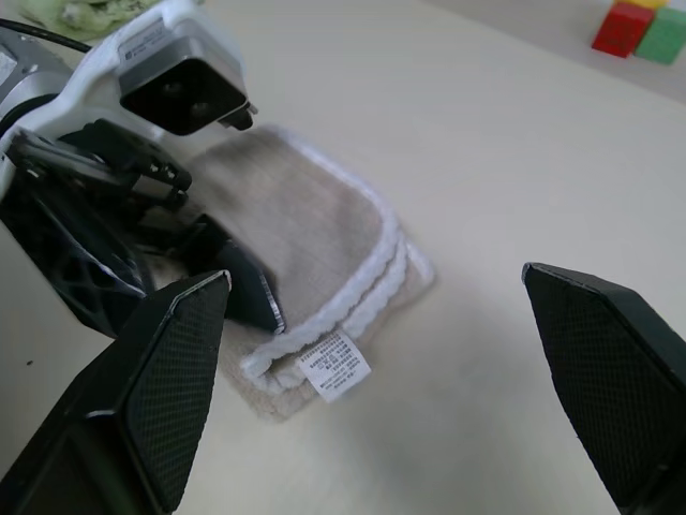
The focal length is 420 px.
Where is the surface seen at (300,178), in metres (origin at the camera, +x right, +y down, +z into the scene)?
(-0.025, -0.051, 0.270)

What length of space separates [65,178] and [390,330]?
161 mm

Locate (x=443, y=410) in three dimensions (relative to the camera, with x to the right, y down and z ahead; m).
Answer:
(0.050, 0.073, 0.205)

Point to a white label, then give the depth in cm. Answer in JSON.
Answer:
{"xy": [334, 367], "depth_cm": 21.3}

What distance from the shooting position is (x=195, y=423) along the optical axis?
79mm

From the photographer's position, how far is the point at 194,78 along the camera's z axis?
166 millimetres

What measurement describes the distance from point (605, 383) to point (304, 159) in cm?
23.5

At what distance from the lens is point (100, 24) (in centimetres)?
43.6

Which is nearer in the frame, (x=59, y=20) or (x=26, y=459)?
(x=26, y=459)

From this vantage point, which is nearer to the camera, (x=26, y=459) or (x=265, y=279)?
(x=26, y=459)

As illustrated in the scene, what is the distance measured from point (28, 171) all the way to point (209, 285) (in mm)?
81

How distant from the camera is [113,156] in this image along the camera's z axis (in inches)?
6.32

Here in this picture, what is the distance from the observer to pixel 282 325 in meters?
0.20

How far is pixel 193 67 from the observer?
0.527 feet

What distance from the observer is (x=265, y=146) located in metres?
0.29

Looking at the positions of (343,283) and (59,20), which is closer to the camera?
(343,283)

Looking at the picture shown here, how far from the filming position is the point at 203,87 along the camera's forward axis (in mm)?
171

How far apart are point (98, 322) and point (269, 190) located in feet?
0.51
